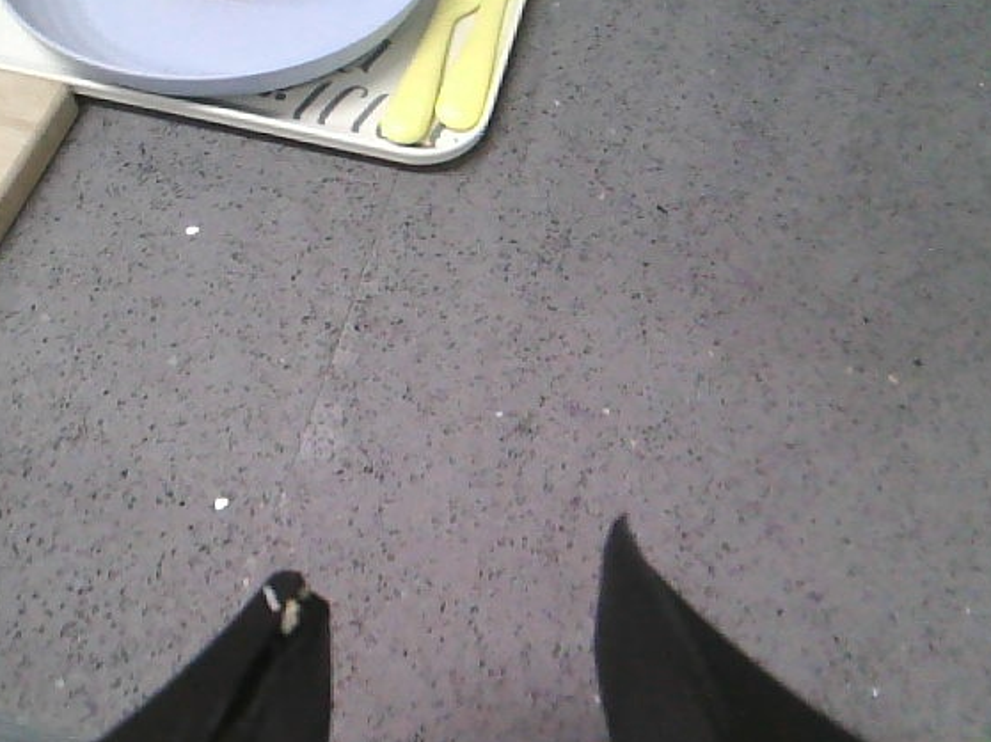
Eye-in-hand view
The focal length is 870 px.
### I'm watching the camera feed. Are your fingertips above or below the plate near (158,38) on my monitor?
In the picture, the fingertips are below the plate near (158,38).

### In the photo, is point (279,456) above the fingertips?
Yes.

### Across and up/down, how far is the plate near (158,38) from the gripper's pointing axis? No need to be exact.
It's 0.15 m to the left and 0.08 m up.

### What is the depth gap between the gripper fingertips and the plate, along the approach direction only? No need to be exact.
Looks like 0.38 m.

